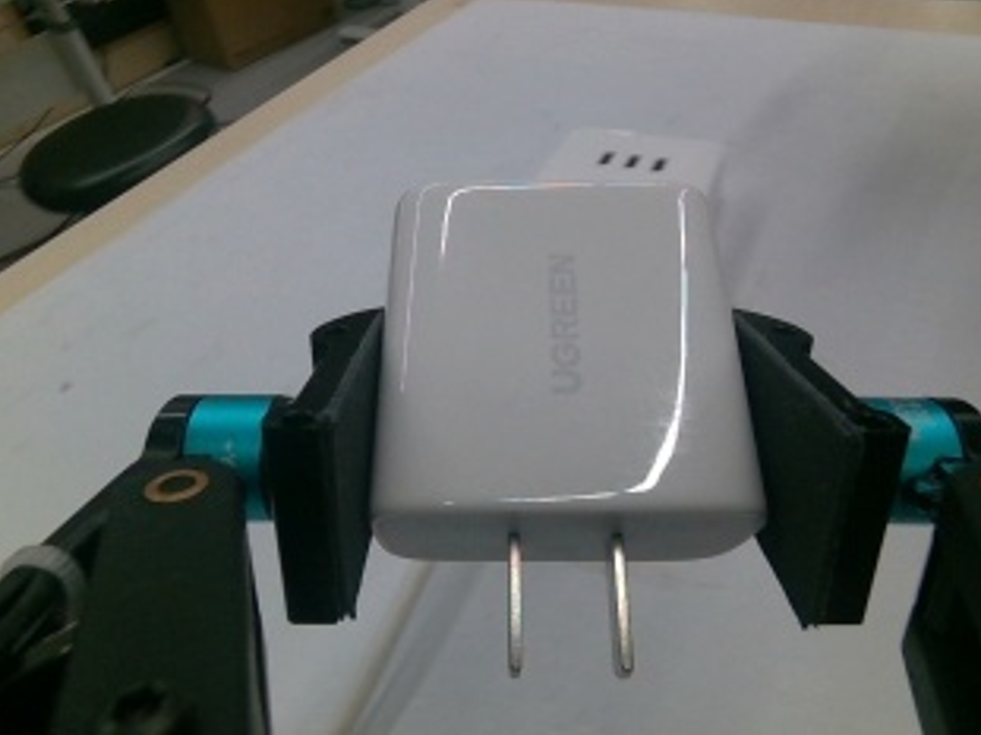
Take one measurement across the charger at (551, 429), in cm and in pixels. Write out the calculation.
Actual size ≈ 4.8 cm
Endpoints: (380, 429), (749, 429)
Size in the image = 749 − 380 = 369 px
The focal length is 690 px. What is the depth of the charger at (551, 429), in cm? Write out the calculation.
Distance from the camera = focal length × actual size / size in the image = 690 × 4.8 / 369 = 9.0 cm
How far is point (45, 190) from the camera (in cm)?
104.9
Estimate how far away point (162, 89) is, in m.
2.667
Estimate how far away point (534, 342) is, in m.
0.094
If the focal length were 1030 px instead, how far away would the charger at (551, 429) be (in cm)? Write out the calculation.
Distance from the camera = focal length × actual size / size in the image = 1030 × 4.8 / 369 = 13.4 cm
